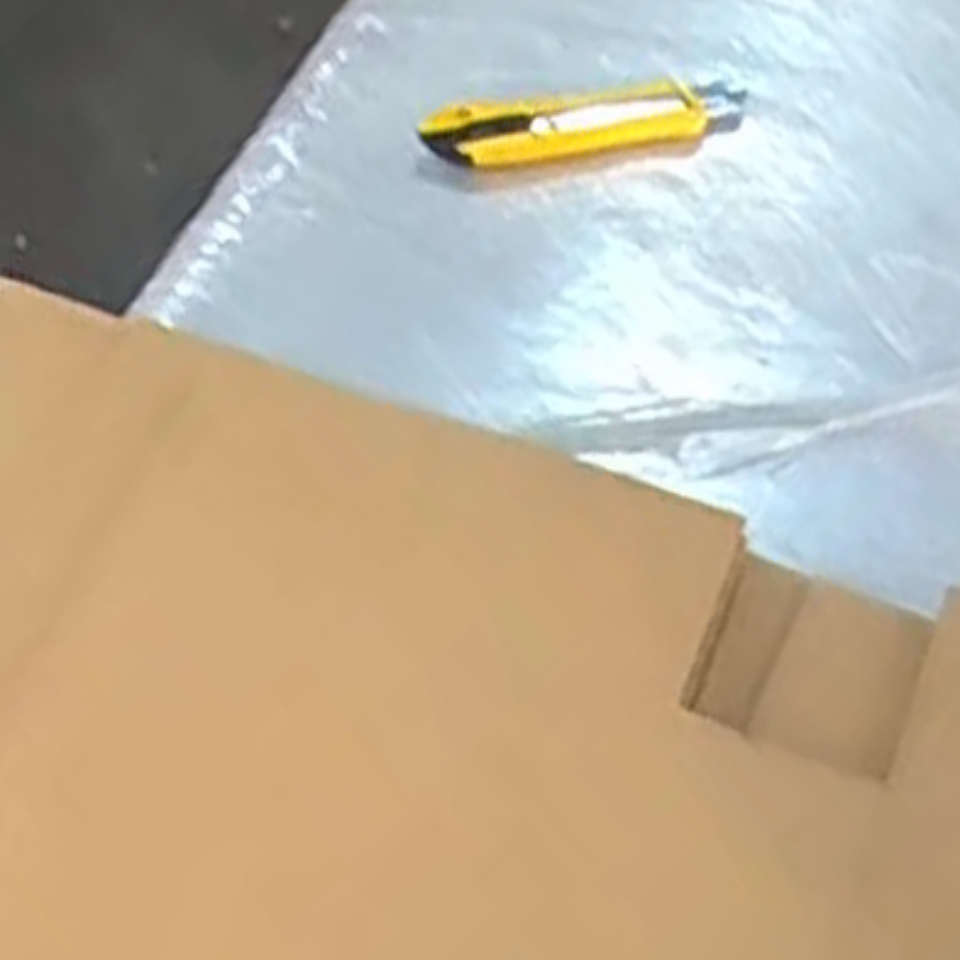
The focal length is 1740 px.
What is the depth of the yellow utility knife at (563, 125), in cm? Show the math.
Opposite edges: (424, 144), (745, 106)
Physical span across the view ≈ 16.2 cm
Span in pixels = √((745 − 424)² + (144 − 106)²) = 323 px
Distance = focal length × physical span ÷ span in pixels = 1740 × 16.2 ÷ 323 = 87.3 cm
